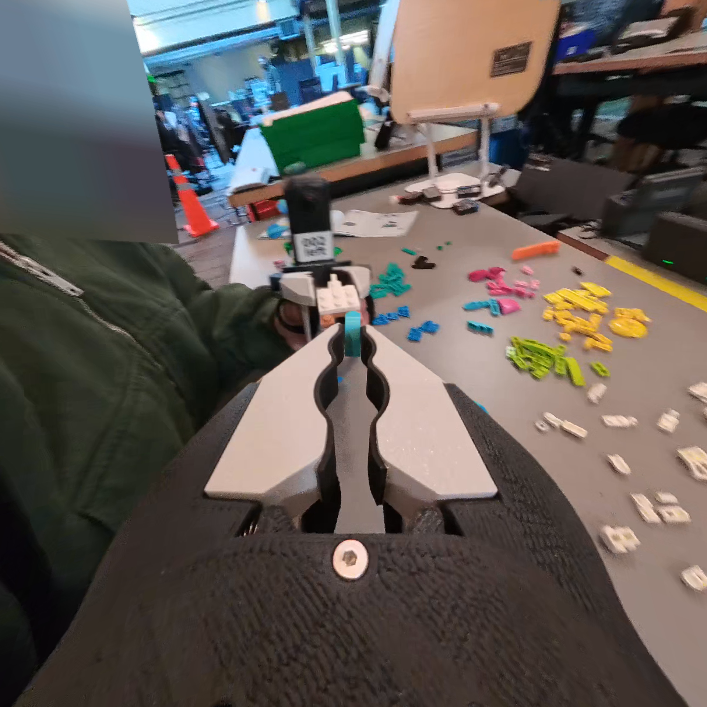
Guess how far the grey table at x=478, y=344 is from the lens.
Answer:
359 millimeters
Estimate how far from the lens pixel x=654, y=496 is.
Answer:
217 millimeters
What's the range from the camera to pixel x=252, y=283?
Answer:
585 millimeters
